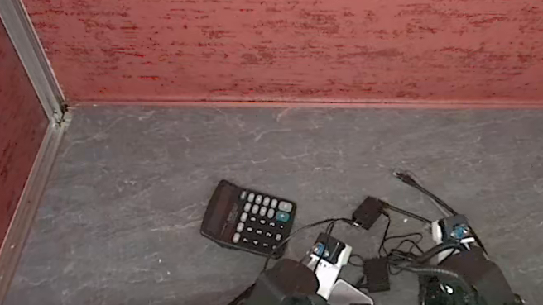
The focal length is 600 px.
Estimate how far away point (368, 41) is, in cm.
114.0
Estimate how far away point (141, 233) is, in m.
1.047
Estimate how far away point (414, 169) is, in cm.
113.6
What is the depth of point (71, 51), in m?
1.170
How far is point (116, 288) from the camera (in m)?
0.973
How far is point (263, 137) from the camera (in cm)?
118.8
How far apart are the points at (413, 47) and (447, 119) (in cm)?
17.6
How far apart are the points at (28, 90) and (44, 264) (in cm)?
37.8
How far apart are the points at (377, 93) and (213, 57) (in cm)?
34.4
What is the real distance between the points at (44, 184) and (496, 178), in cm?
85.5
